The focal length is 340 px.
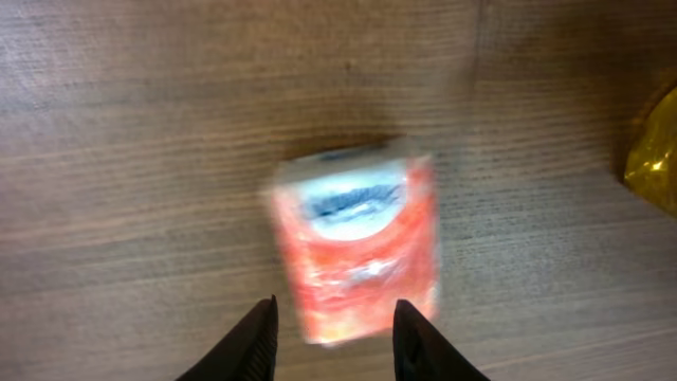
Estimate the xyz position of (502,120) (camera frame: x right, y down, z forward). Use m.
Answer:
(0.069, -0.029, 0.141)

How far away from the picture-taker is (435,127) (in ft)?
0.451

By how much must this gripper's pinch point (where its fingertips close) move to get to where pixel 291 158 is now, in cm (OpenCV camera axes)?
(-1.7, -4.7, 3.8)

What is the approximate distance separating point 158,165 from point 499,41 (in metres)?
0.136

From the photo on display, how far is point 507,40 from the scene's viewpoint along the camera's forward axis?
0.420ft

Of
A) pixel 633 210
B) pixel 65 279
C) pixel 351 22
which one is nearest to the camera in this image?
pixel 351 22

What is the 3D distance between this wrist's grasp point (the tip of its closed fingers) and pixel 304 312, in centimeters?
7.7

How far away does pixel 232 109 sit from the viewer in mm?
123

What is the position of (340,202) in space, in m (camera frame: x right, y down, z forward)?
(0.002, 0.004, 0.118)

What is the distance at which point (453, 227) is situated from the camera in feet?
0.520

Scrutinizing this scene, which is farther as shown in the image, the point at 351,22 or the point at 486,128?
the point at 486,128

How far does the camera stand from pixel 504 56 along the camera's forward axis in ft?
0.427

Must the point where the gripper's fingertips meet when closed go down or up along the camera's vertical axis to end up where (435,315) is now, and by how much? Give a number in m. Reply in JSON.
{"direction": "down", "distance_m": 0.032}

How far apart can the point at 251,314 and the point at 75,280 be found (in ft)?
0.347

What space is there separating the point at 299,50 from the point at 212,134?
0.144ft

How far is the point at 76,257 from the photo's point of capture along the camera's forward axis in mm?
136

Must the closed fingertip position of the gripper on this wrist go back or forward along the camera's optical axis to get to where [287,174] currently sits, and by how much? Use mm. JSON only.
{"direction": "forward", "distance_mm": 36}

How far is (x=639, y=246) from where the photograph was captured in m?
0.183

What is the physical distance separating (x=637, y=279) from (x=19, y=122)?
29.9cm

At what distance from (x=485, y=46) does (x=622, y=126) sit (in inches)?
3.14

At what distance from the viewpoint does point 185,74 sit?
11.6cm

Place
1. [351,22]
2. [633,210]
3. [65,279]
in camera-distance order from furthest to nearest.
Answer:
[633,210] > [65,279] > [351,22]

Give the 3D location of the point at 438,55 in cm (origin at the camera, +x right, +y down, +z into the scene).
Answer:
(3.8, -5.0, 12.6)

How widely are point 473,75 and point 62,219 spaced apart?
16.6cm

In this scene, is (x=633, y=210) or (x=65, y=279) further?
(x=633, y=210)

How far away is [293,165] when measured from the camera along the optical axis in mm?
134
